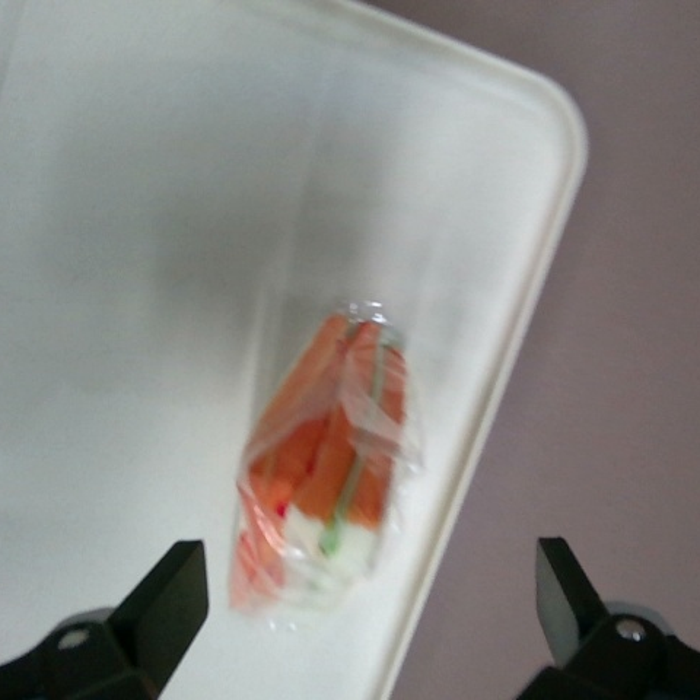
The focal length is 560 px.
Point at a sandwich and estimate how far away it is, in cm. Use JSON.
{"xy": [331, 467], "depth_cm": 19.2}
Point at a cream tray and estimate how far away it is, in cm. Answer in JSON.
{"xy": [114, 219], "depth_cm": 24.7}
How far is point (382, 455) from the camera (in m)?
0.211
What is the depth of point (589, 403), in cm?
27.4
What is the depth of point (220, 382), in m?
0.258
